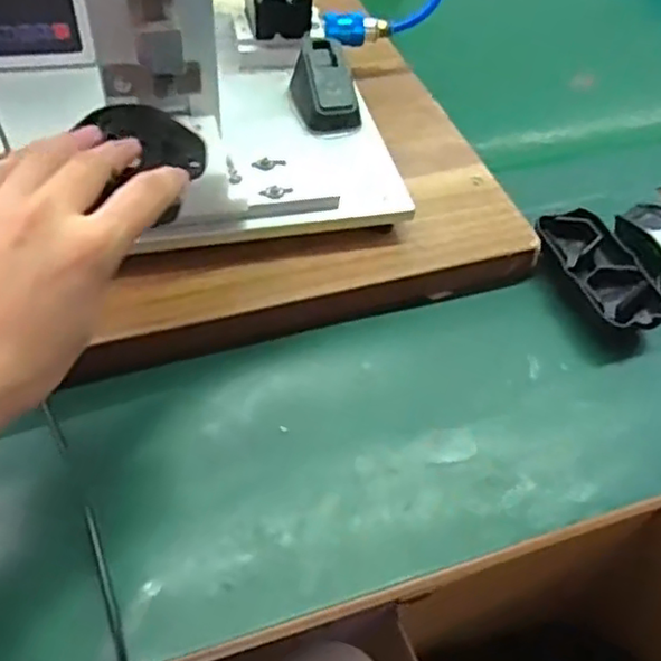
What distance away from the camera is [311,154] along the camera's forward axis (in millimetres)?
527

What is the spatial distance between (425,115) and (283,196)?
209mm

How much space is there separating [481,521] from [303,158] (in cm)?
27.3

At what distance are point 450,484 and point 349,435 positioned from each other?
2.61 inches

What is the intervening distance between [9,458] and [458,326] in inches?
11.46

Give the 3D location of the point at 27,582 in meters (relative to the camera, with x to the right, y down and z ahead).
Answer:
(-0.163, 0.135, 0.396)

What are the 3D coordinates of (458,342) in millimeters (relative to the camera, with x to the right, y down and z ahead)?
(86, 8, 491)

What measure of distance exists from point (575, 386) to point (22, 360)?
0.332 m

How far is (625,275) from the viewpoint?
51.0 centimetres

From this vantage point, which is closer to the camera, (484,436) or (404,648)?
(484,436)

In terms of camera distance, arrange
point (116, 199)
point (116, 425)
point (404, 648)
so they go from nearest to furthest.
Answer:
point (116, 199) < point (116, 425) < point (404, 648)

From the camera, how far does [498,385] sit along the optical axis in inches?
18.57

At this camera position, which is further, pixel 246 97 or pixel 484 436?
pixel 246 97

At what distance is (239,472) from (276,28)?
0.357m

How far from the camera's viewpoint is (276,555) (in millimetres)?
389

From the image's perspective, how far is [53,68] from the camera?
1.902 ft

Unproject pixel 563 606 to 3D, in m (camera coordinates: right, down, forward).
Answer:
(0.304, 0.361, 0.939)

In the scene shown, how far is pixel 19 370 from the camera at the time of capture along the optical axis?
314 millimetres

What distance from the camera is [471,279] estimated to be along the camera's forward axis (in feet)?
1.692

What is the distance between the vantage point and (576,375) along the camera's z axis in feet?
1.578

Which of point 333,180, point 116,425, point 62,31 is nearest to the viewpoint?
point 116,425

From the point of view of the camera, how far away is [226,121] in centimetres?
53.7

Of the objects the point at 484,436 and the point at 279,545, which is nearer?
the point at 279,545
